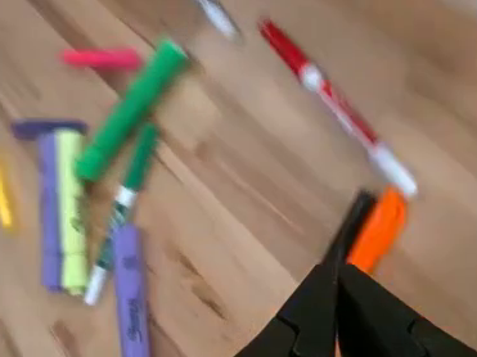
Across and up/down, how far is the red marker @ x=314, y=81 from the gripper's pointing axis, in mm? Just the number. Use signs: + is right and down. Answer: [-2, -40]
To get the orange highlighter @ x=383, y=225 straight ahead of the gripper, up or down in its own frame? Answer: down
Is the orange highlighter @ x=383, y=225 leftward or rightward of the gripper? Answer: right
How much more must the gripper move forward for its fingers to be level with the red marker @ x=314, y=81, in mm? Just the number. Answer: 149
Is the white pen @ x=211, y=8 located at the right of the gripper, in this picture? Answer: No
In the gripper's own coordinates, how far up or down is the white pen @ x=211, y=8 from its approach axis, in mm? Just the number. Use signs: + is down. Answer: -83
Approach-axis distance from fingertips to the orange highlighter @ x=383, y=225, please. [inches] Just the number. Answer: 3.8
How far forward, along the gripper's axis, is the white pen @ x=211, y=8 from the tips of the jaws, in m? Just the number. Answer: 0.203
